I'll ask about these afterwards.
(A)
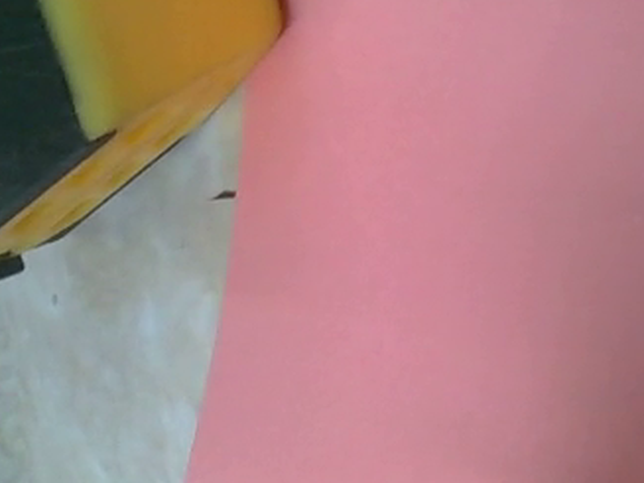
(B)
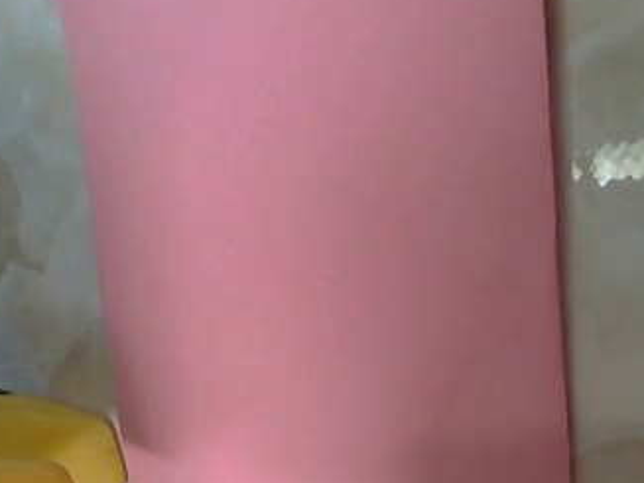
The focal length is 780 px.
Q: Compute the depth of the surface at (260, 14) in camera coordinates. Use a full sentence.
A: Judging by eye, the surface at (260, 14) is 108 mm from the camera.
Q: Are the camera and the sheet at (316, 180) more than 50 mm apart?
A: yes
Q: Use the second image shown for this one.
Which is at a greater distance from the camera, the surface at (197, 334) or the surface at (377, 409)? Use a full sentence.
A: Between the surface at (377, 409) and the surface at (197, 334), the one that lies farther from the camera is the surface at (197, 334).
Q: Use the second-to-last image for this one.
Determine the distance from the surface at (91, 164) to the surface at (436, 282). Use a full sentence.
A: Measured point to point, the surface at (91, 164) and the surface at (436, 282) are 51 mm apart.
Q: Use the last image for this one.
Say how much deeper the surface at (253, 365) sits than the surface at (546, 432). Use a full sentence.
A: Taking the surface at (546, 432) as the reference, the surface at (253, 365) is farther away by 37 mm.
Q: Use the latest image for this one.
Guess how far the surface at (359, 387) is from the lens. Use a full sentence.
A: In camera coordinates, the surface at (359, 387) has a depth of 105 mm.
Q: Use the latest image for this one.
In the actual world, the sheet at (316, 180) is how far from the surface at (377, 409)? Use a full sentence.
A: distance from the sheet at (316, 180) to the surface at (377, 409) is roughly 32 mm
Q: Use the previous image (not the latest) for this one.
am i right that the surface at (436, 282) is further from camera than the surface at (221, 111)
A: no
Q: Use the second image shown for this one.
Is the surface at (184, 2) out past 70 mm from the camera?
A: yes
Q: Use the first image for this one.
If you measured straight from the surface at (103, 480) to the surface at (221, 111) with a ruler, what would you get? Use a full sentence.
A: The distance separating the surface at (103, 480) and the surface at (221, 111) is roughly 145 mm.
